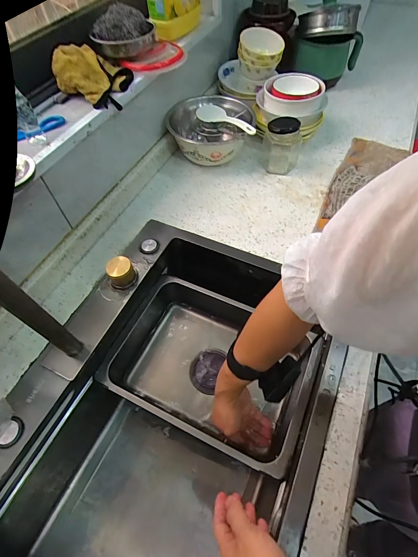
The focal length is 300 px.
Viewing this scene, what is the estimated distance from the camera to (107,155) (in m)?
0.586

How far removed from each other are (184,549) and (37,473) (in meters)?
0.290

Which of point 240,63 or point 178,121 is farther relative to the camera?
point 240,63

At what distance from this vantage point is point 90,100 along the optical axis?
537 mm

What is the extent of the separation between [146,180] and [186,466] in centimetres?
62.5

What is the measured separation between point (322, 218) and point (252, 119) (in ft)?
0.985

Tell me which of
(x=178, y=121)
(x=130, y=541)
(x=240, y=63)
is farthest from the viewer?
(x=240, y=63)

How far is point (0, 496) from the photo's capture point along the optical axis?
1.366 feet

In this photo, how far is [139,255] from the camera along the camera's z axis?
23.74 inches

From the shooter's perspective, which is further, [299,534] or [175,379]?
[175,379]

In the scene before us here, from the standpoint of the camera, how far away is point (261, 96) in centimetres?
78.6

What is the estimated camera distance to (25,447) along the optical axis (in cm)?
43.2

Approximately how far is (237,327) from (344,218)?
15.94 inches

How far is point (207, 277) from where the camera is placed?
691 mm

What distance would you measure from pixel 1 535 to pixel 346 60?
1452 millimetres

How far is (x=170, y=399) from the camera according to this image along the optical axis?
57.8 centimetres

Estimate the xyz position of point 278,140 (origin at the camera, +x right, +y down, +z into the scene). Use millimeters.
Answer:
(152, -303, 655)

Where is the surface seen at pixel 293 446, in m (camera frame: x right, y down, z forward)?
(0.128, 0.255, 0.453)

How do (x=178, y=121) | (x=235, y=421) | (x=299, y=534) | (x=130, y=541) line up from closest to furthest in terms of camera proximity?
(x=299, y=534) → (x=235, y=421) → (x=130, y=541) → (x=178, y=121)

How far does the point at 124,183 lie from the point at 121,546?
69.3cm

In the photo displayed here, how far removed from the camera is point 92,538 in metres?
0.535

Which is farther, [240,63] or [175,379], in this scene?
[240,63]

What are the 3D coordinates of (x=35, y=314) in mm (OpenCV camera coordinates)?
(-235, 48, 405)
